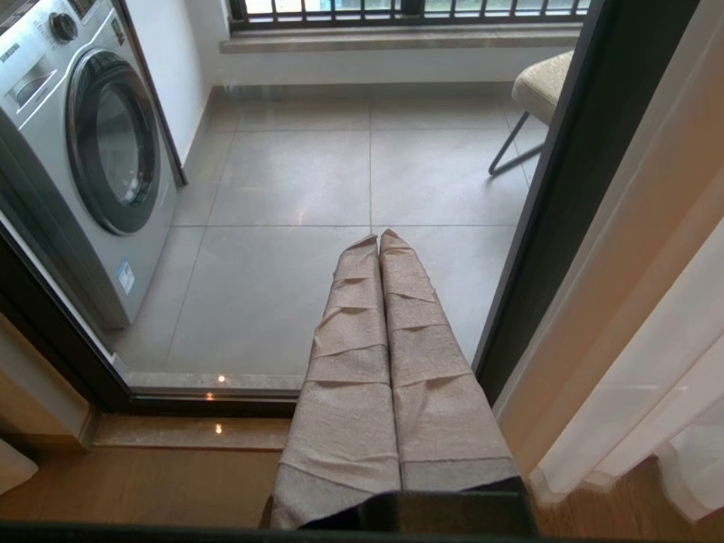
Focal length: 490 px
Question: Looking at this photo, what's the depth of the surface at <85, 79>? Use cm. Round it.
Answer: 111 cm

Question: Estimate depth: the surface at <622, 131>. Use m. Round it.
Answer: 0.63 m

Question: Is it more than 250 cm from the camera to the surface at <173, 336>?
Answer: no

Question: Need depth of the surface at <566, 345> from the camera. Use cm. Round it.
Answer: 63 cm

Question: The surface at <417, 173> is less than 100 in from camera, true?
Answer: yes

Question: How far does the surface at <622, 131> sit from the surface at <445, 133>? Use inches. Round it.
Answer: 56 in

